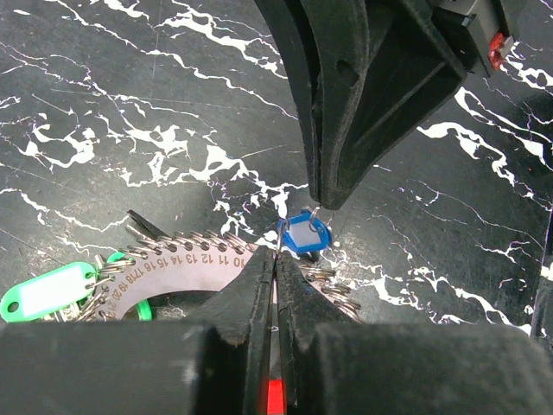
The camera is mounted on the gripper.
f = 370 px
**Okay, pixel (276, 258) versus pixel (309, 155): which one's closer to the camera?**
pixel (276, 258)

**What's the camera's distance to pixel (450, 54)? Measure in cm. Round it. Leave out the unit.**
13

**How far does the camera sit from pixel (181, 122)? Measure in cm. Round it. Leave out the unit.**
25

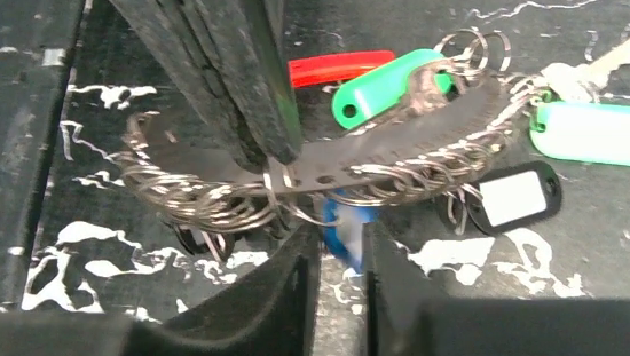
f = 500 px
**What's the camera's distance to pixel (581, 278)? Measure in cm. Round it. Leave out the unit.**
17

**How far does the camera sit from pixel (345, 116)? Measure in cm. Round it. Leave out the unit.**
19

